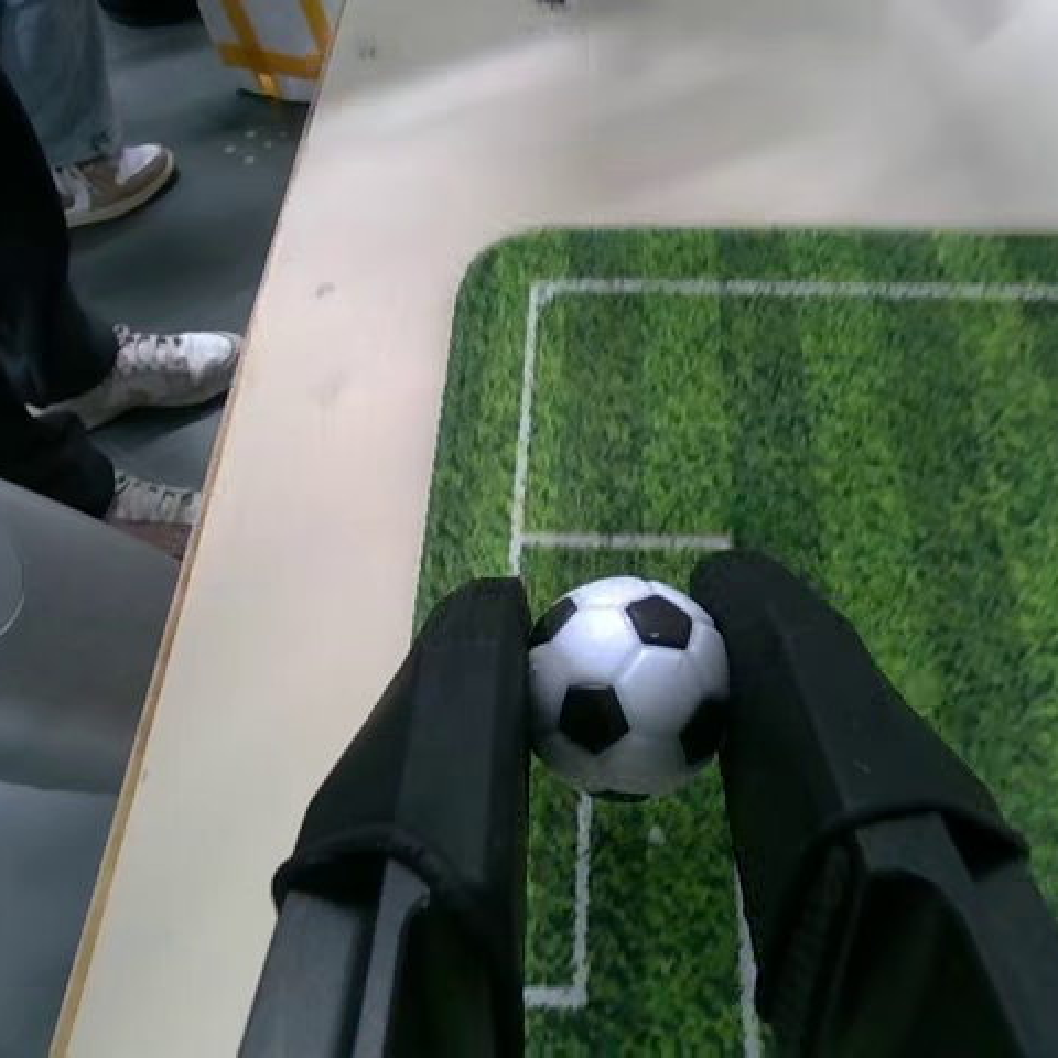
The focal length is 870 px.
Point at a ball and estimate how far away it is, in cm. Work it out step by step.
Location: (627, 682)
Edge pixels: (629, 576), (629, 799)
Size in the image = 799 - 576 = 223 px
Actual size ≈ 2.2 cm
Distance = focal length · actual size / size in the image = 870 · 2.2 / 223 = 8.6 cm
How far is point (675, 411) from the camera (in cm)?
13.9
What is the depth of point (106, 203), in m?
1.085
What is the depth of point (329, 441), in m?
0.141
